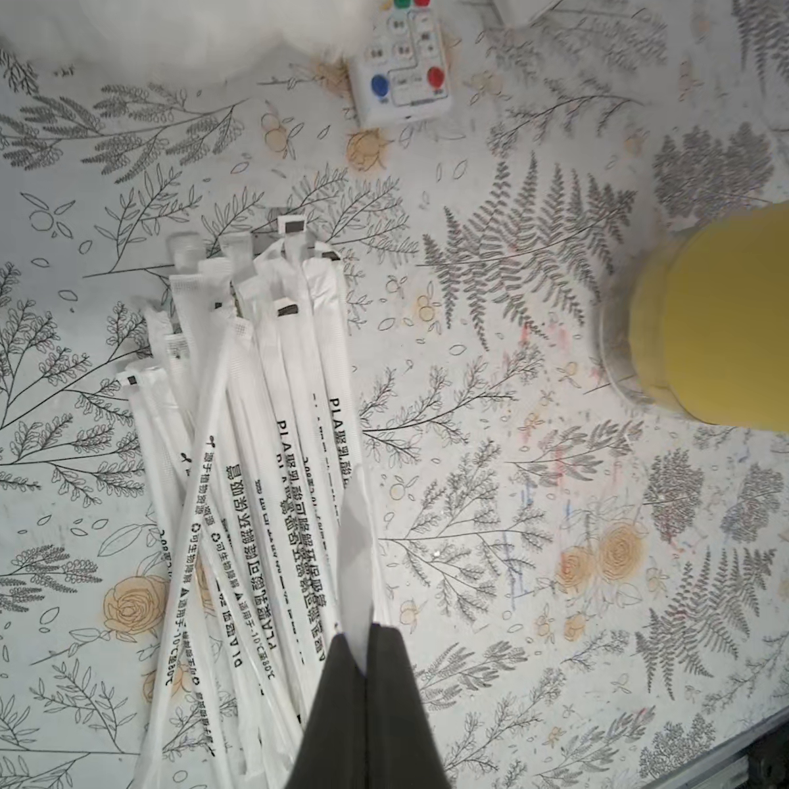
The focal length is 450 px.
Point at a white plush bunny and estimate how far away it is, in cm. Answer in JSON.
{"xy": [187, 42], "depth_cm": 14.6}
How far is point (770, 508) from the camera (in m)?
0.358
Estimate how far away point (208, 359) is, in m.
0.196
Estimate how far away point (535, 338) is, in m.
0.268
